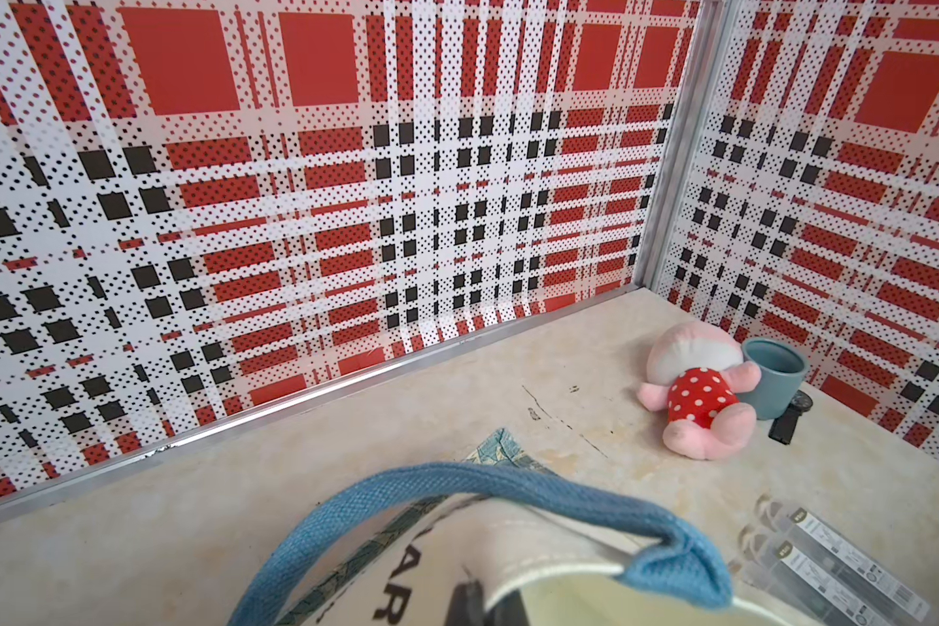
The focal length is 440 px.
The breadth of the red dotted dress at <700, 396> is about 71 mm.
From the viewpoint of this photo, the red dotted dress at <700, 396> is 504 mm away.
